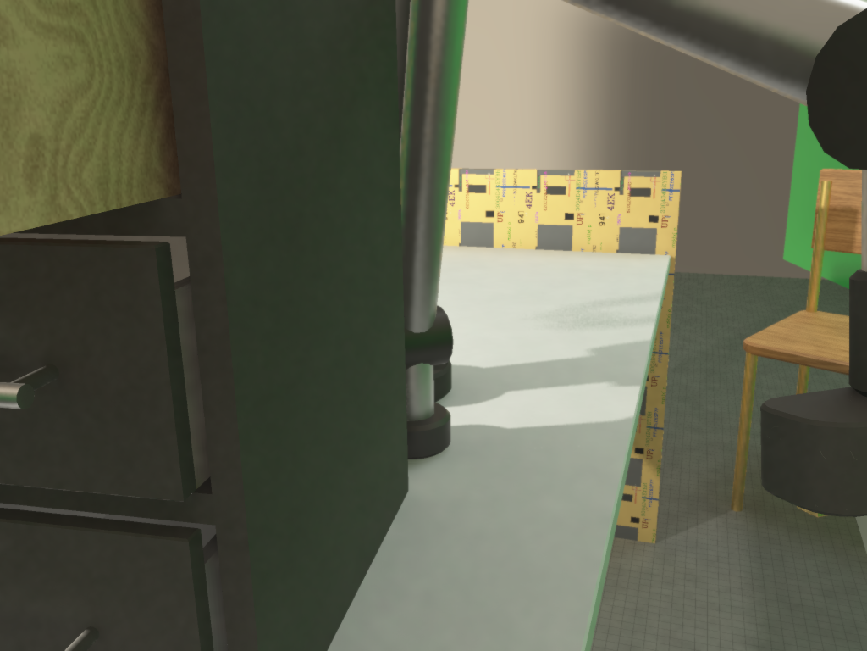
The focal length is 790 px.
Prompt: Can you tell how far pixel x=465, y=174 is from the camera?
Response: 1.829 m

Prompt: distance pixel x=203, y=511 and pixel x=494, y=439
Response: 0.467 m

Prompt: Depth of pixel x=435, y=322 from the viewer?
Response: 0.762 m

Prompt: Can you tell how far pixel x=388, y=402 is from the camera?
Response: 0.630 m

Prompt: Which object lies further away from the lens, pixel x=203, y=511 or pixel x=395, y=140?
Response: Pixel x=395, y=140

